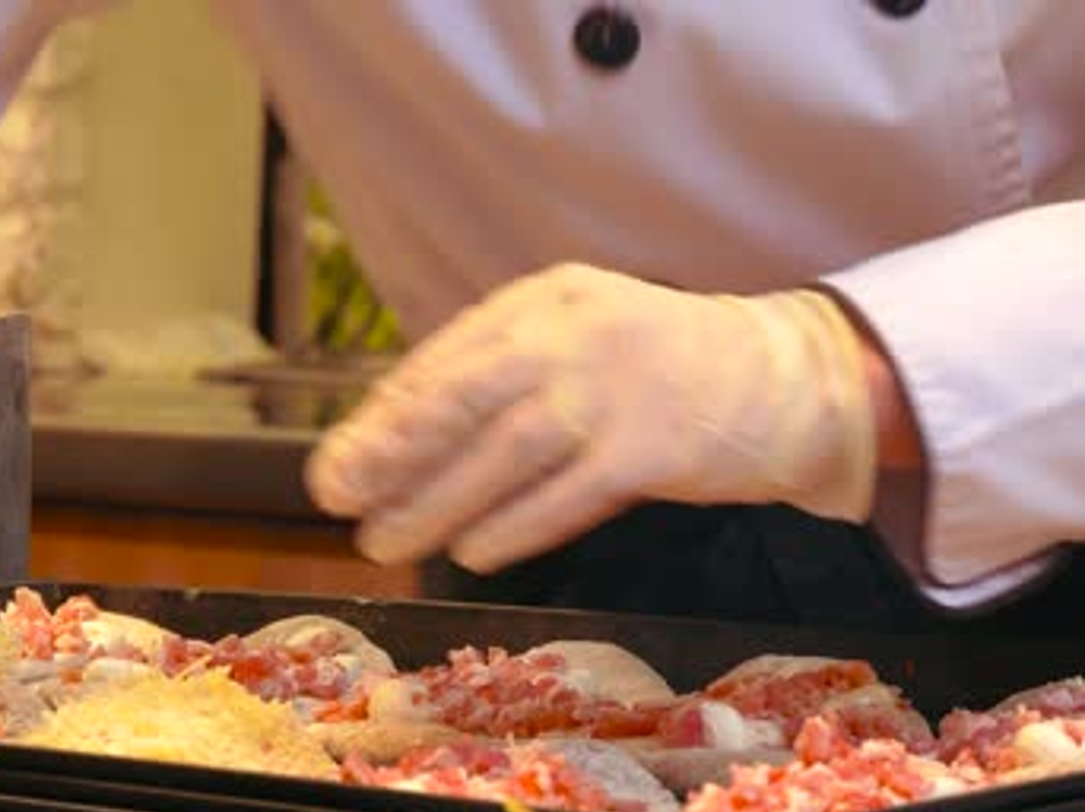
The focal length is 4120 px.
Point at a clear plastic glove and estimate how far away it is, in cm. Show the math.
Position in the image: (601, 417)
Opposite edges: (309, 467), (861, 379)
Apparent span = sqrt((861 - 309)**2 + (467 - 379)**2) = 559 px
Physical span ~ 18.0 cm
Depth = focal length * physical span / apparent span = 4120 * 18.0 / 559 = 132.7 cm
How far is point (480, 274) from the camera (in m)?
1.734
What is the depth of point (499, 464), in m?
1.311
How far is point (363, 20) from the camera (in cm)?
163.3
